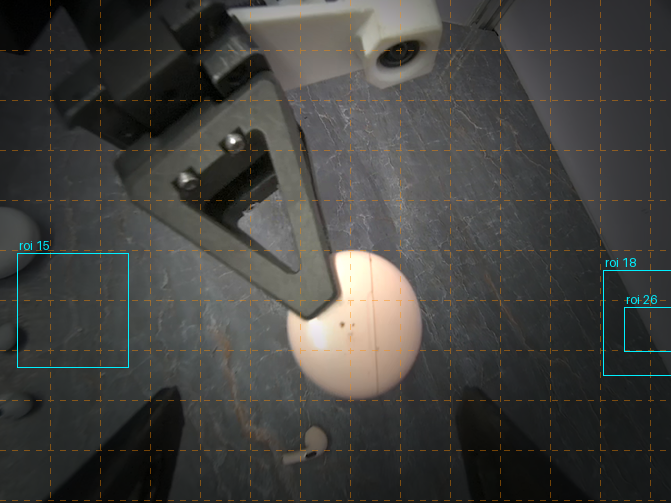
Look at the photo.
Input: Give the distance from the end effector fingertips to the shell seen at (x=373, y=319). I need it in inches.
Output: 1.5 inches.
